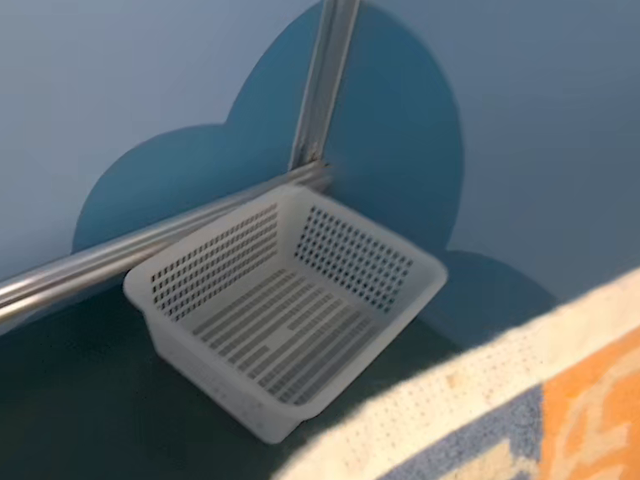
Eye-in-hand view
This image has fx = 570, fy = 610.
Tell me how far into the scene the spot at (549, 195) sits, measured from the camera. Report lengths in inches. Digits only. 29.7
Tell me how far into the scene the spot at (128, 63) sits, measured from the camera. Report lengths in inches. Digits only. 23.5
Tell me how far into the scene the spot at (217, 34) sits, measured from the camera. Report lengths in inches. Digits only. 27.0
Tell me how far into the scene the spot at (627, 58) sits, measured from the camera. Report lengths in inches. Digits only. 26.6
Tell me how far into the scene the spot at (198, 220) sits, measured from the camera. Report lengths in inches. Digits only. 29.9
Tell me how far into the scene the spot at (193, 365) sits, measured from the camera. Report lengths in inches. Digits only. 23.4
